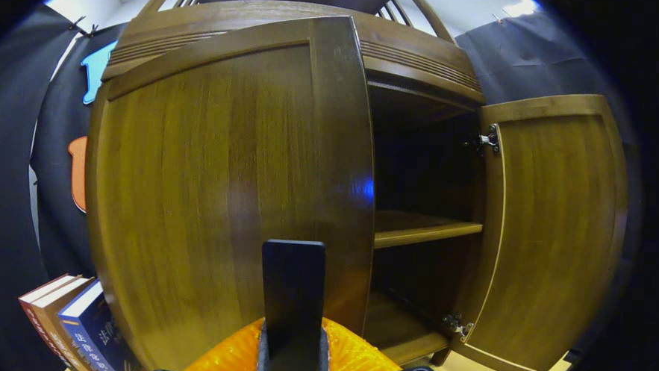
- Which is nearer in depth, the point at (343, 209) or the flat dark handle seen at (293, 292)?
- The nearer one is the flat dark handle seen at (293, 292).
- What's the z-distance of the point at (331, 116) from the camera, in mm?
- 138 millimetres or so.
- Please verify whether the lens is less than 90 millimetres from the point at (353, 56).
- No.
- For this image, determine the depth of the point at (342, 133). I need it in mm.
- Around 138 millimetres.
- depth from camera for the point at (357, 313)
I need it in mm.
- Approximately 134 millimetres.
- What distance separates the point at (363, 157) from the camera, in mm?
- 136 millimetres.
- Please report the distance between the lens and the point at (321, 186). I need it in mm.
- 139 millimetres from the camera.
